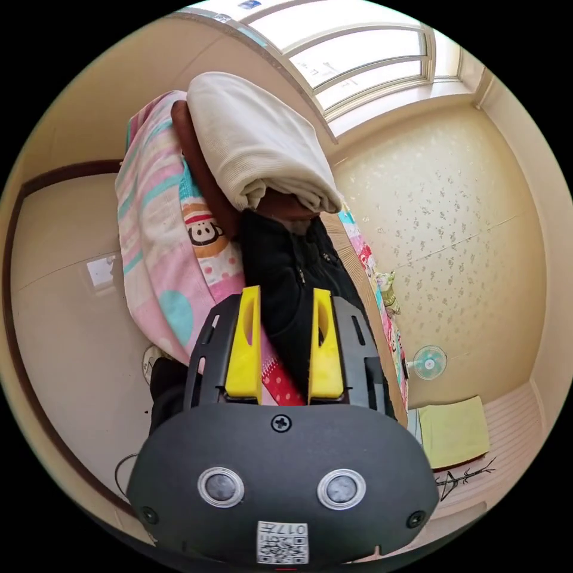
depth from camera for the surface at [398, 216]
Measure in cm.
153.9
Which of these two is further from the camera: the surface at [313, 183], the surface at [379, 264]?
surface at [379, 264]
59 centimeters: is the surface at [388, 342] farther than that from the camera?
Yes
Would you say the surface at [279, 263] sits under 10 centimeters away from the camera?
No
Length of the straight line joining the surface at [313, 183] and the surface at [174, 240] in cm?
23.6
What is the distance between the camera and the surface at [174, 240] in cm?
19.2
